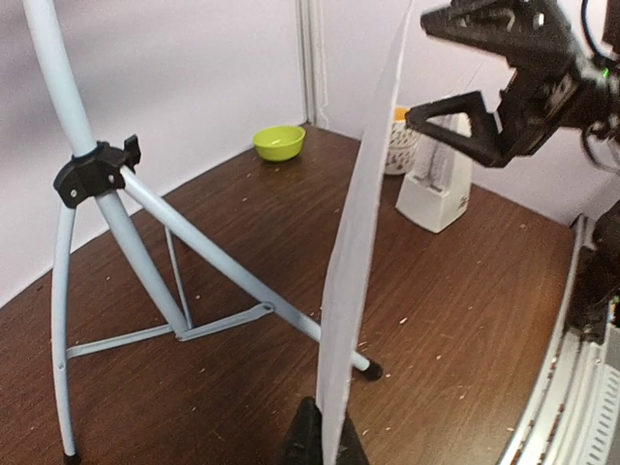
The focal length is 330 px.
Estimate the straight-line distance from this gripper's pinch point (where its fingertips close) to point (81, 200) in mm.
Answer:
208

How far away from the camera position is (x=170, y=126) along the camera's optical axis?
1.942 feet

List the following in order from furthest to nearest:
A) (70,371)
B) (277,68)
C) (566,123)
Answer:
1. (277,68)
2. (70,371)
3. (566,123)

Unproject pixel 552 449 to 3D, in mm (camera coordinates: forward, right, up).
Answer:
(237, 250, -222)

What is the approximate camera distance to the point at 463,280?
0.42 metres

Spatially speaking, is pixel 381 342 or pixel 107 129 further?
pixel 107 129

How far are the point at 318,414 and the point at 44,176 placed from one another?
0.62 meters

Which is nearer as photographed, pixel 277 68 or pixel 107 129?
pixel 107 129

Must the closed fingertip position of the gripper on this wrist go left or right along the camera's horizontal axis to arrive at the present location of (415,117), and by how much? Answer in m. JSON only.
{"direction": "right", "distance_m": 0.072}

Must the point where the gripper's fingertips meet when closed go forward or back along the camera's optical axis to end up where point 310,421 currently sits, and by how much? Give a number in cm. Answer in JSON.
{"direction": "back", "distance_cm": 1.7}

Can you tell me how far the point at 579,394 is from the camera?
27.4 cm

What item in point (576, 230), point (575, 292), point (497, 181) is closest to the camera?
point (575, 292)

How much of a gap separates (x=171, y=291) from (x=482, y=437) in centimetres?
43.6

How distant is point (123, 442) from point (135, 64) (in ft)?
1.96

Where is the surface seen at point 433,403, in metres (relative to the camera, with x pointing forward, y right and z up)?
(0.303, 0.122, -0.171)

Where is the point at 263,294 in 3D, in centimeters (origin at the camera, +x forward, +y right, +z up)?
(25.3, -4.3, -4.1)

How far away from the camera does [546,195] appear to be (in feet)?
1.83

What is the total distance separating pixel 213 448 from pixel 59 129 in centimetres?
54.7

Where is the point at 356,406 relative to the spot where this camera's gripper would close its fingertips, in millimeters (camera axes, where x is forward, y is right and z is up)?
(216, 38, -118)

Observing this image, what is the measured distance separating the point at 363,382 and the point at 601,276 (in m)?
0.36

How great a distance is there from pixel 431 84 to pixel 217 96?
0.46 m

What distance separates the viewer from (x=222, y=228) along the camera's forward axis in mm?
531

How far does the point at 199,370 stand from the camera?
34.3 cm

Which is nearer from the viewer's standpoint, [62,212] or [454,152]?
[62,212]

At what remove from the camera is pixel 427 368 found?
0.33 m

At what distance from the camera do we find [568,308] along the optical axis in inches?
14.37

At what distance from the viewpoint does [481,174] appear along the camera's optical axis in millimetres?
643
